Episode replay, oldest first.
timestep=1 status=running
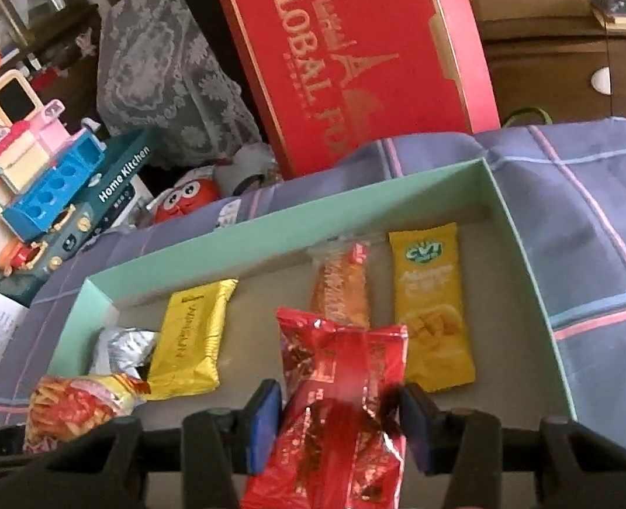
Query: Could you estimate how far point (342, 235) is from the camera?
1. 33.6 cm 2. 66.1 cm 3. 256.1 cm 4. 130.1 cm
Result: 1
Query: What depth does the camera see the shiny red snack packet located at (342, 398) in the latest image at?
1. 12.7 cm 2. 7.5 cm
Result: 1
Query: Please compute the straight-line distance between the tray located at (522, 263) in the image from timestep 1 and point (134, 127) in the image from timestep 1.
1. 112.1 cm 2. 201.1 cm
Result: 1
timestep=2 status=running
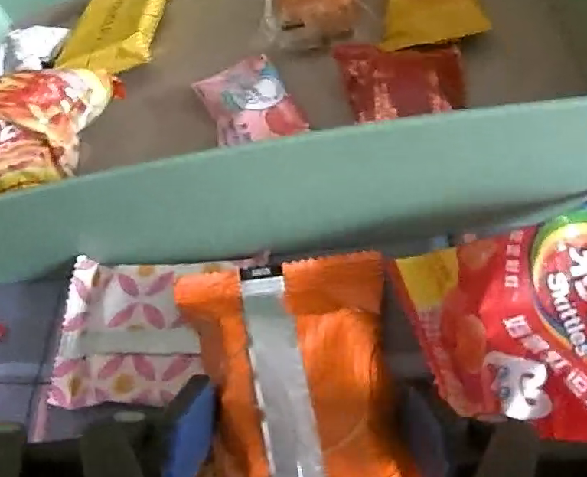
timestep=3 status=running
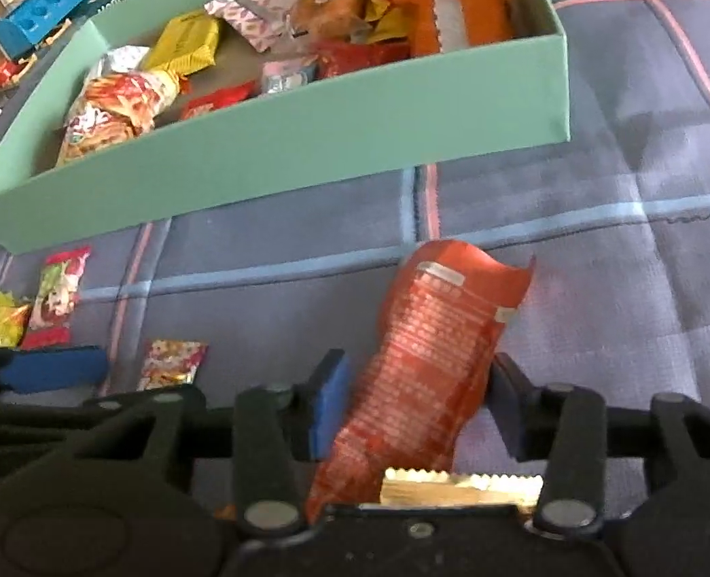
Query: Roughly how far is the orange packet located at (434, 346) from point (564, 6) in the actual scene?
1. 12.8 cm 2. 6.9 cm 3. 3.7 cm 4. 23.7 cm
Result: 4
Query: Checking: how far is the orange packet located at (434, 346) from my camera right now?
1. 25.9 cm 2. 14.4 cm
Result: 2
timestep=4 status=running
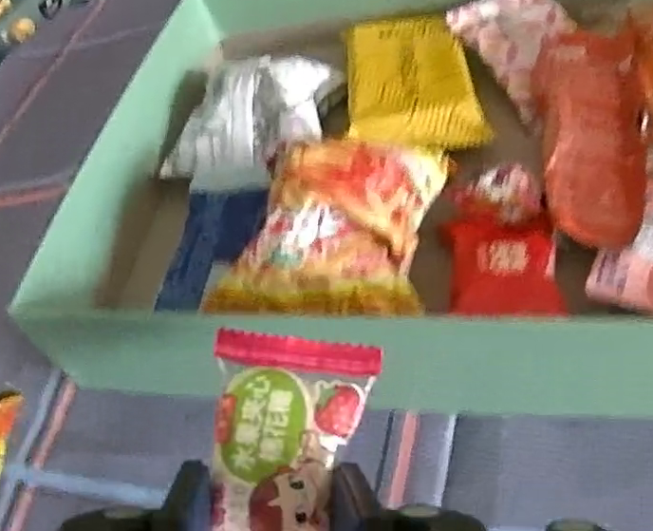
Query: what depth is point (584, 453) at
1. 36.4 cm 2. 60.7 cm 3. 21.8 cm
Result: 3
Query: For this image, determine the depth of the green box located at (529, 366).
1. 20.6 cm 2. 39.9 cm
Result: 1
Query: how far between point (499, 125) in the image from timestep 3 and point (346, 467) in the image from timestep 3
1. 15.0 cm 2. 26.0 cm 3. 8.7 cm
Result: 1
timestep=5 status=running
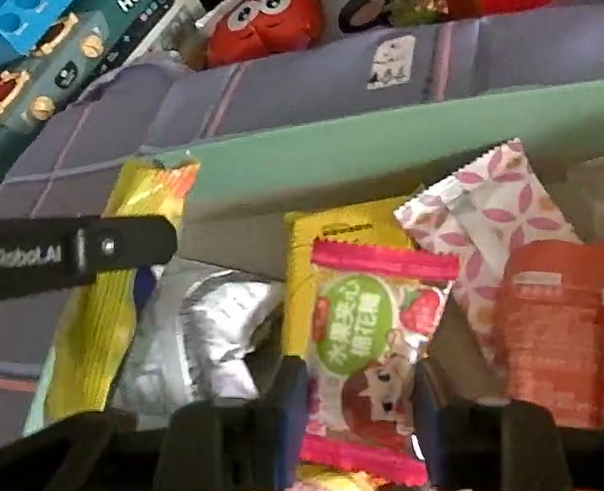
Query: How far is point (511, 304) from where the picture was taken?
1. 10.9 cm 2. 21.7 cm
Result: 2
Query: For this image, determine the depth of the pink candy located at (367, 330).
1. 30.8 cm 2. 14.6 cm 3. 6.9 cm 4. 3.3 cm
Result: 2
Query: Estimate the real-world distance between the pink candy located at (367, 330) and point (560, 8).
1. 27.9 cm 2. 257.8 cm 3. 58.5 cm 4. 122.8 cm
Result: 1
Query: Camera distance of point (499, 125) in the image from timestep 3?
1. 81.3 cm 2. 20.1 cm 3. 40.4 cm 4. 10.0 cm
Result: 2
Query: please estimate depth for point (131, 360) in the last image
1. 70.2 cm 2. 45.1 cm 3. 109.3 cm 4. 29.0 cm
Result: 4
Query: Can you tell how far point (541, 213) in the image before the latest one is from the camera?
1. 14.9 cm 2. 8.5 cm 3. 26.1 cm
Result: 3
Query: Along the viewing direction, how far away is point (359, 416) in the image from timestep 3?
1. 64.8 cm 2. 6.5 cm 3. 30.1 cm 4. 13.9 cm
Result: 4
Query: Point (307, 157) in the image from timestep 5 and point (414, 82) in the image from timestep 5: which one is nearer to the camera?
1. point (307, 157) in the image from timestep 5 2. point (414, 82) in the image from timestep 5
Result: 1
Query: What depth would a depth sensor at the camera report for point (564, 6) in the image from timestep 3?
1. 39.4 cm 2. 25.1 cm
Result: 2
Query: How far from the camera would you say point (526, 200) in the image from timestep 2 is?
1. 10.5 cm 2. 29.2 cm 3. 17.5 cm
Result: 3
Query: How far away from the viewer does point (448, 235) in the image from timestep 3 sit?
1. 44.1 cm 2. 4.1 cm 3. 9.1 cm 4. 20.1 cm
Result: 4
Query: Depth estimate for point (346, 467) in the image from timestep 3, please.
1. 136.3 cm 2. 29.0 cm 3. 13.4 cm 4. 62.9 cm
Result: 3
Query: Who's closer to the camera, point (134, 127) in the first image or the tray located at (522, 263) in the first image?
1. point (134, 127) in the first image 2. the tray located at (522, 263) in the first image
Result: 2
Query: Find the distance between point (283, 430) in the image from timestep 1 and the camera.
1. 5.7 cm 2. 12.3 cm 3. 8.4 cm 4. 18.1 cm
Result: 2
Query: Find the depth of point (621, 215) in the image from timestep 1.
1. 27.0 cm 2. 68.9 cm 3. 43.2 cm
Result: 1
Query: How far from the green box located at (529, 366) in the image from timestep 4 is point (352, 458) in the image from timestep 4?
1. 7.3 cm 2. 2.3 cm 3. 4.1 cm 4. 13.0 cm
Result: 1
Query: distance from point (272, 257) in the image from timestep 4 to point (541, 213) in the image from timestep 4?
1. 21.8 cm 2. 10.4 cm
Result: 2
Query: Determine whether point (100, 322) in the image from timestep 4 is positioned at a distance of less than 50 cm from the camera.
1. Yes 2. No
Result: 1
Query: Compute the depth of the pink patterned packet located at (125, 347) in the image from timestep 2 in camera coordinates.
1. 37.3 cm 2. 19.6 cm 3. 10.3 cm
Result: 2
